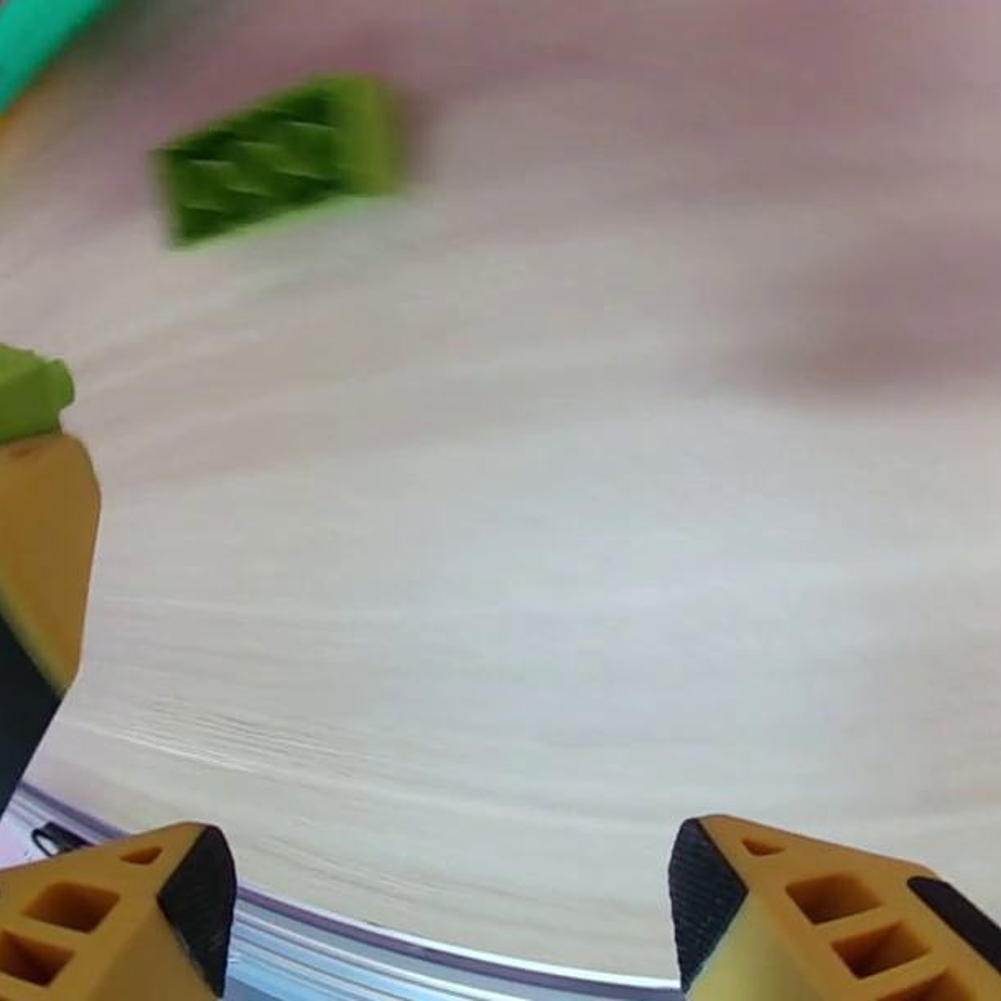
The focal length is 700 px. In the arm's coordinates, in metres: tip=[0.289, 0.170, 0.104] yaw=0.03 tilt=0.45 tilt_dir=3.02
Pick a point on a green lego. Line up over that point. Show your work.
Green lego: at (316, 144)
Going straight down, the gripper lands at: (619, 573)
Gap right in the picture ≈ -0.068 m
Gap up in the picture ≈ 0.104 m
Picture right, in the arm's axes = (cos(yaw), sin(yaw)) = (cos(0.03), sin(0.03)) = (1.000, 0.030)
Picture up, in the arm's axes = (-sin(yaw), cos(yaw)) = (-0.030, 1.000)
Move = gap right · picture right + gap up · picture up = -0.068 · (1.000, 0.030) + 0.104 · (-0.030, 1.000) = (-0.071, 0.102) m
New position = tip + move = (0.289, 0.170) + (-0.071, 0.102) = (0.218, 0.272) m
Distance to move = √((-0.071)² + 0.102²) = 0.124 m
Lined up to begin with (within 0.02 m)? 0.124 ≥ 0.02, so no
